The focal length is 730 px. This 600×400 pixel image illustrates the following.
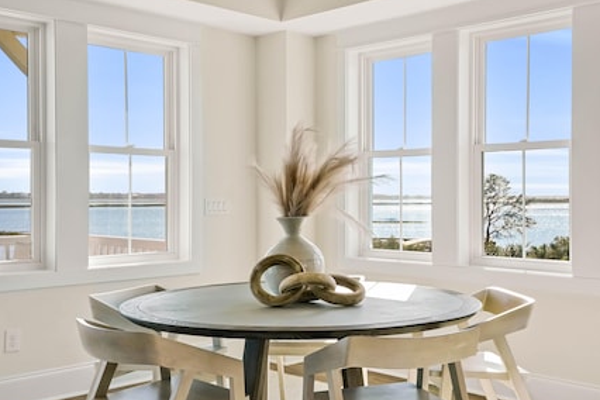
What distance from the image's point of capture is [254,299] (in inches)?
126

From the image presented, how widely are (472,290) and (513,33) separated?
163cm

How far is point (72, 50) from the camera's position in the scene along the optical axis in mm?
4537

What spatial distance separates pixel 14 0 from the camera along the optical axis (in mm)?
4273

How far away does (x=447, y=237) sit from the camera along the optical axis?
4.70m

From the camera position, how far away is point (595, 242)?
3.97 m

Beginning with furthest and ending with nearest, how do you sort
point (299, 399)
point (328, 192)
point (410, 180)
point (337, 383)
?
point (410, 180) > point (299, 399) > point (328, 192) > point (337, 383)

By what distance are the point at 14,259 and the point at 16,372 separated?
662mm

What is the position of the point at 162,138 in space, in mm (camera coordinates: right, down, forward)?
(-959, -428, 5170)

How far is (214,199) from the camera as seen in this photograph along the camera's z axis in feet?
17.4

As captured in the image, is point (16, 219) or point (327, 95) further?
point (327, 95)

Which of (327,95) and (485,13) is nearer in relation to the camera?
(485,13)

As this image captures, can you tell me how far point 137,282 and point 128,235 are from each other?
1.09 ft

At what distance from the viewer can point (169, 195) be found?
5186mm

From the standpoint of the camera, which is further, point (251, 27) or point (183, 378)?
point (251, 27)

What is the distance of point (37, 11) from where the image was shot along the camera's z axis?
437 centimetres

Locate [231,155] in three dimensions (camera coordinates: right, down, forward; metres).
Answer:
(-0.50, -0.33, 5.41)

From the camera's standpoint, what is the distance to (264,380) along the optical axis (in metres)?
2.97

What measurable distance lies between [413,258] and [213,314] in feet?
8.38

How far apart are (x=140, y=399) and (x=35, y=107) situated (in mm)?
2465

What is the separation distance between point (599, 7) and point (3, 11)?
11.0 ft

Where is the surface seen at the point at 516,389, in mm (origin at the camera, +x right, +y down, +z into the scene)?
(922, 808, 3050)

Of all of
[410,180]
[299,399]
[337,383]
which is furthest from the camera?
[410,180]
